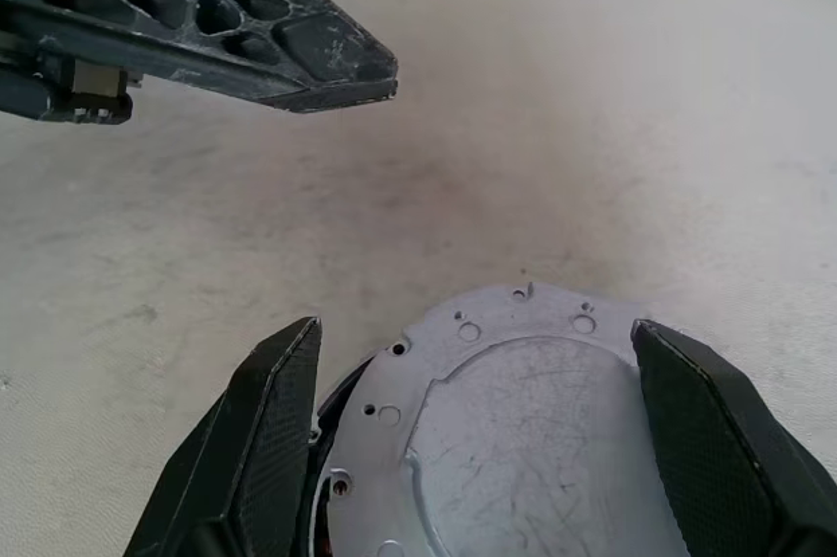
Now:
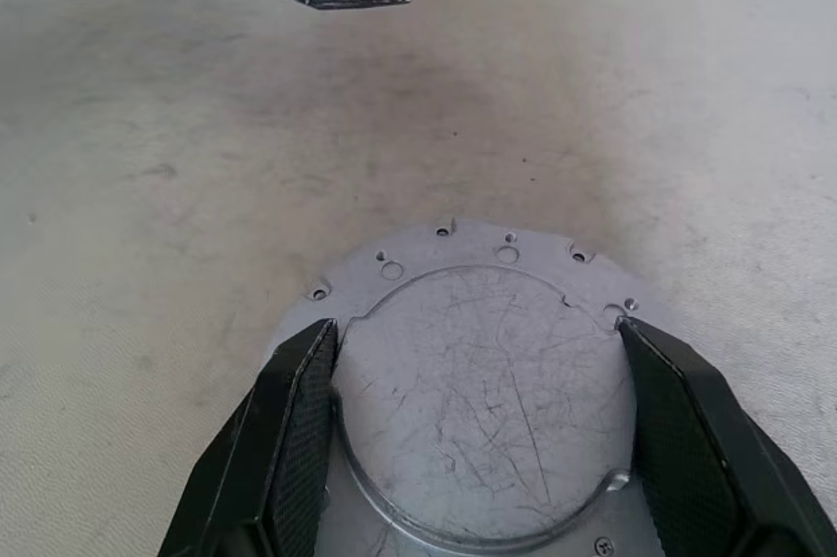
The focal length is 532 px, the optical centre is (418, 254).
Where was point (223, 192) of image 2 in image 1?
[207, 333]
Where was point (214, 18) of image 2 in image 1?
[185, 130]
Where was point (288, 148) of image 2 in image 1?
[273, 275]
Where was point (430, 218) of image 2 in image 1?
hidden
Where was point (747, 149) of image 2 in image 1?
[752, 238]
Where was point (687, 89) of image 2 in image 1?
[680, 175]
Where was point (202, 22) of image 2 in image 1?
[173, 135]
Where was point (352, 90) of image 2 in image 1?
[336, 203]
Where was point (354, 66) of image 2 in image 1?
[335, 175]
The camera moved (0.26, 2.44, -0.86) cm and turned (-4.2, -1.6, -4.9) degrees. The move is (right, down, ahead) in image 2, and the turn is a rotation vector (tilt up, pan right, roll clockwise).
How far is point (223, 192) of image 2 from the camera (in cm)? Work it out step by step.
Same point in image 1: (207, 333)
Lens distortion: small
With the camera's turn undone = (207, 333) rotated by (4.2, 1.6, 4.9) degrees = (221, 276)
Disparity in y = 276 - 192 = 84 px
Pixels from centre = 276 - 254 = 22 px
Depth = (focal length × move down - pixels from centre × move ahead) / disparity = (532 × 2.44 - 22 × (-0.86)) / 84 = (1298.08 - (-18.92)) / 84 = 1317 / 84 = 15.7 cm
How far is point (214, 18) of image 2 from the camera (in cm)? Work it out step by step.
Same point in image 1: (185, 130)
Lens distortion: small
With the camera's turn undone = (185, 130) rotated by (4.2, 1.6, 4.9) degrees = (211, 71)
Disparity in y = 71 - 18 = 53 px
Pixels from centre = 71 - 254 = -183 px
Depth = (focal length × move down - pixels from centre × move ahead) / disparity = (532 × 2.44 - (-183) × (-0.86)) / 53 = (1298.08 - 157.38) / 53 = 1140.7 / 53 = 21.5 cm
